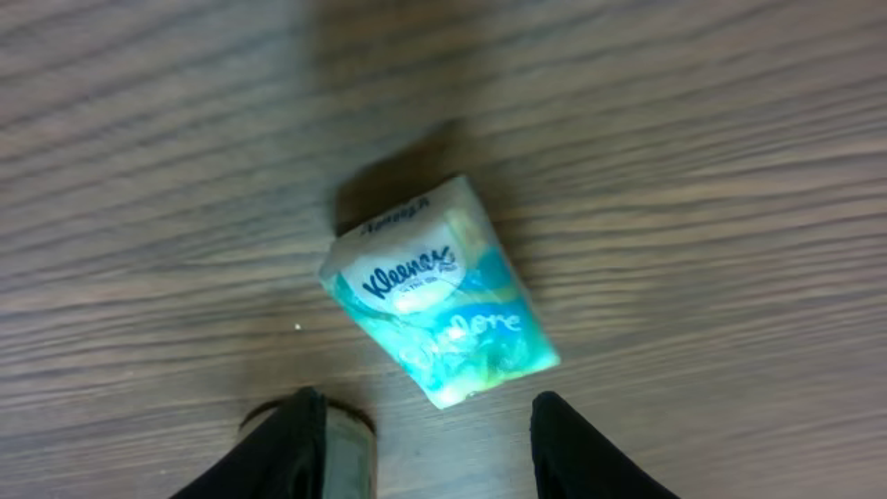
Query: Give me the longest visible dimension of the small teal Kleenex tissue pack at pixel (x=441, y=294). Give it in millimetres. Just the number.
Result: 71
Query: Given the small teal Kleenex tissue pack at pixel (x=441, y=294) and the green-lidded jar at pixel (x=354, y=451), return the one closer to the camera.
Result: small teal Kleenex tissue pack
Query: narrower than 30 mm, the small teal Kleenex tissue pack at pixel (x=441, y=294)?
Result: No
